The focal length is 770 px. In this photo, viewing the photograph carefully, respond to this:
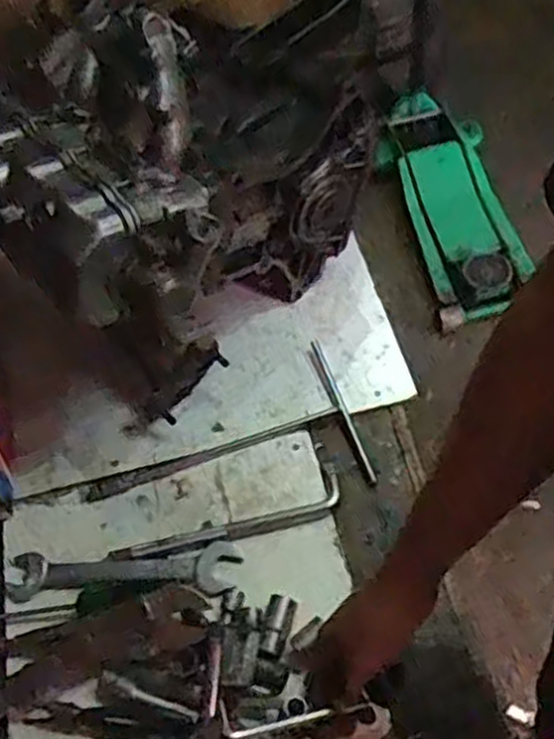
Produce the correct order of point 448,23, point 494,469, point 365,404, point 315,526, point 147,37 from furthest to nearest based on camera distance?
1. point 448,23
2. point 365,404
3. point 315,526
4. point 147,37
5. point 494,469

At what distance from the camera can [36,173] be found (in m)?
0.733

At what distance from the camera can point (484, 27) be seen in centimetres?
209.3

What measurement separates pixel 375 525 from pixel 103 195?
43.7 centimetres

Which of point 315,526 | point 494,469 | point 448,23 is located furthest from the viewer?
point 448,23

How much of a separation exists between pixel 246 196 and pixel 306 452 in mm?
292

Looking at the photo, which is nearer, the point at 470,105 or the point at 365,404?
the point at 365,404

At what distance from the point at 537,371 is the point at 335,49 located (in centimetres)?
55.0

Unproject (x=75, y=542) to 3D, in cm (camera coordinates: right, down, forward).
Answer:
(-22.1, 19.1, 84.3)

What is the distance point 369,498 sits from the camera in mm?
842

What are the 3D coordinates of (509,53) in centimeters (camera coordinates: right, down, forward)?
(64.4, -87.5, 215.2)

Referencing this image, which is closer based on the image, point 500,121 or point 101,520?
point 101,520

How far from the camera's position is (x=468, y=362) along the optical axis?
5.602ft

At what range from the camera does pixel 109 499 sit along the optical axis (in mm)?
874

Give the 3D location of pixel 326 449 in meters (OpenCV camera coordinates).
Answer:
(0.056, 0.091, 0.876)

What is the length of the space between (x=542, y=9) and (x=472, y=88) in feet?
1.195

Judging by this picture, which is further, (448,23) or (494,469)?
(448,23)

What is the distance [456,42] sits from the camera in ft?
6.633

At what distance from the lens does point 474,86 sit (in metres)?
2.068

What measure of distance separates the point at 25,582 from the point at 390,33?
1575 mm

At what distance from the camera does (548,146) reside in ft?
7.106

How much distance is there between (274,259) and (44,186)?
286 mm

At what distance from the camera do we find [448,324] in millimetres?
1746
